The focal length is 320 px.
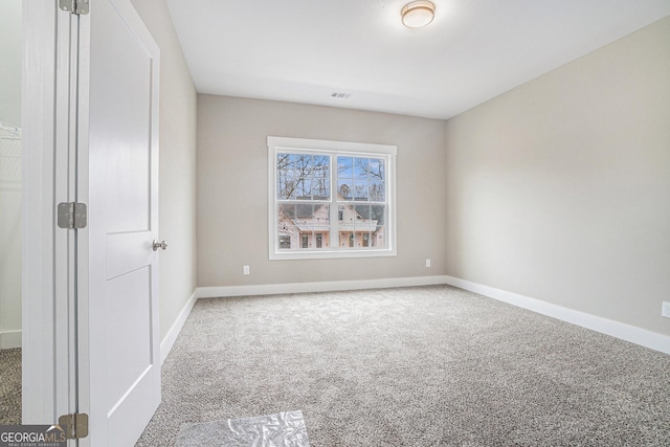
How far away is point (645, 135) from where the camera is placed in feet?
8.60

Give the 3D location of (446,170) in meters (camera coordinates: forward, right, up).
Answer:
(5.07, 1.77, 0.85)

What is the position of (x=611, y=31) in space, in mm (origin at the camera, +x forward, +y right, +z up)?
(2691, 2339, 1619)

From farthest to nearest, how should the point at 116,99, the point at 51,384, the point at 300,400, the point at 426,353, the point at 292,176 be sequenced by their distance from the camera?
the point at 292,176 → the point at 426,353 → the point at 300,400 → the point at 116,99 → the point at 51,384

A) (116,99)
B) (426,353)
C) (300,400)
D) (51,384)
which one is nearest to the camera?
(51,384)

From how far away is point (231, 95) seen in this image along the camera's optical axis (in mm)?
4152

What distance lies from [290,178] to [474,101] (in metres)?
2.71

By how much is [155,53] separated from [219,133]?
7.88ft

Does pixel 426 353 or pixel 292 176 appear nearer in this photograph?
pixel 426 353

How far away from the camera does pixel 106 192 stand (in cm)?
125

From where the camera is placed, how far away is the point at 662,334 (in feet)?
8.23

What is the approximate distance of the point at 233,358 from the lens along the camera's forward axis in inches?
90.8

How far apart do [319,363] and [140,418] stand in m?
1.10

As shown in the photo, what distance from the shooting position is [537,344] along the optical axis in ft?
8.52

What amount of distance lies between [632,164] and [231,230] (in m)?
4.19

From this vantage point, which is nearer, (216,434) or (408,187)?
(216,434)

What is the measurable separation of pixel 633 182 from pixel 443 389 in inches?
96.6

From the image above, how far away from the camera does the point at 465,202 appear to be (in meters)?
4.69

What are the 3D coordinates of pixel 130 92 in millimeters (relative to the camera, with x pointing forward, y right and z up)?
(1456, -935, 598)

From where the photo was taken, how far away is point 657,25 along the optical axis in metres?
2.54

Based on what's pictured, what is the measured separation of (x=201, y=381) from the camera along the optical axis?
1971 mm

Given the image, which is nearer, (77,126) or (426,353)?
(77,126)

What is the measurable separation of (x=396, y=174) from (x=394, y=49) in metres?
2.05
